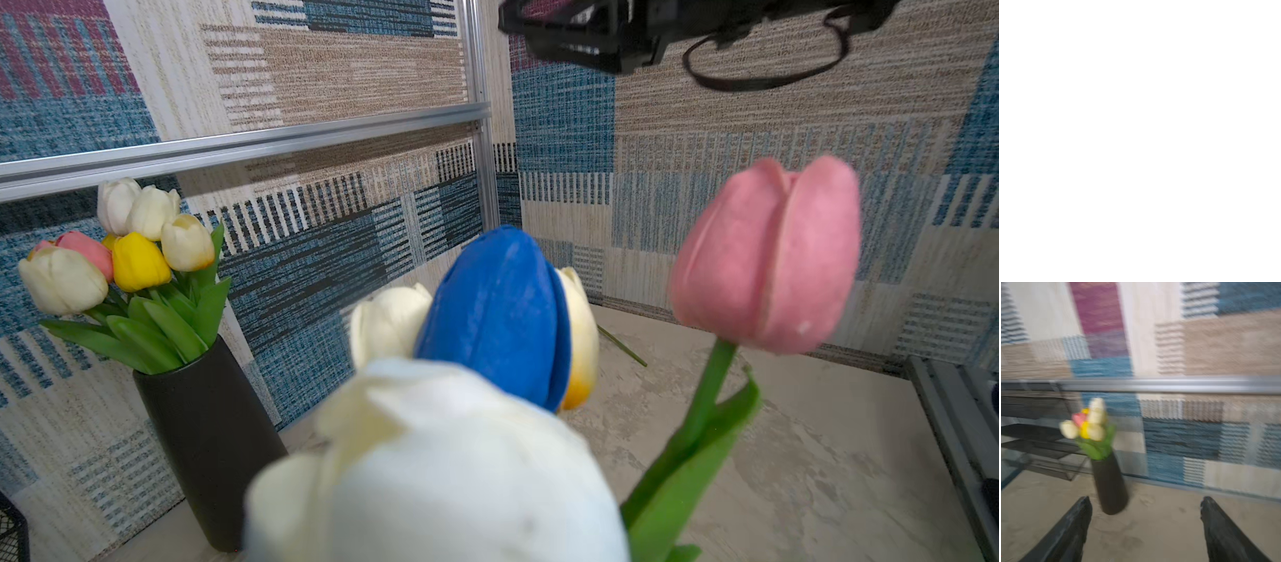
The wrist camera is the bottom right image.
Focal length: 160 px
Relative to the hand, does the black vase at (1110, 485) fall on the left or right?

left

Along the gripper's forward direction, how far do the fingertips have left to the black vase at (1110, 485) (mm)?

285 millimeters

